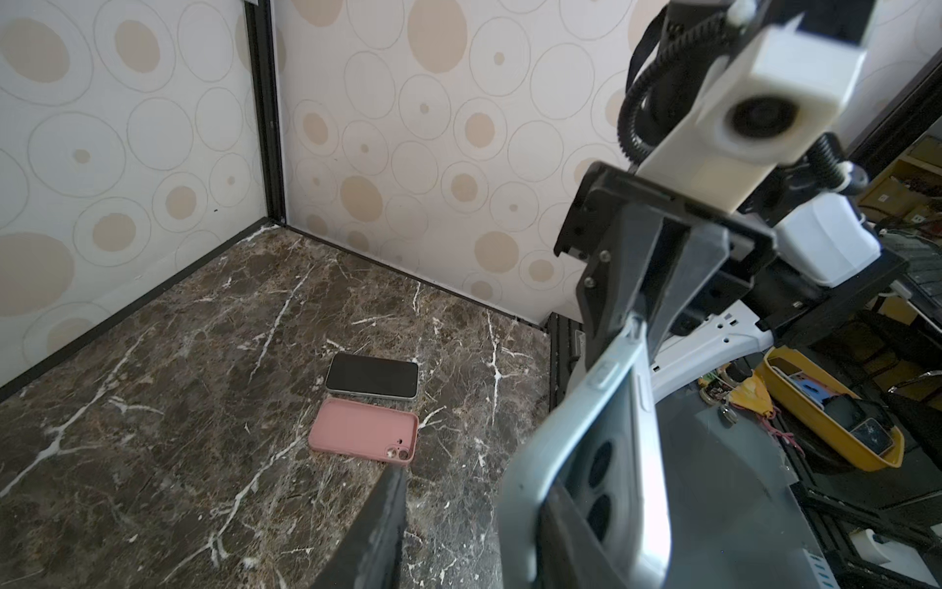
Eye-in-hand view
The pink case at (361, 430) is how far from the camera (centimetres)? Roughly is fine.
49 cm.
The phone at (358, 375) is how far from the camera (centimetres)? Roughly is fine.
55 cm.
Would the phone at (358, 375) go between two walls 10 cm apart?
Yep.
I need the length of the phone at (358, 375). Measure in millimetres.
Around 146 mm, longest side.
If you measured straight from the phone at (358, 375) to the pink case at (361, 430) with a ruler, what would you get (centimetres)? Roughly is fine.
About 9 cm apart.
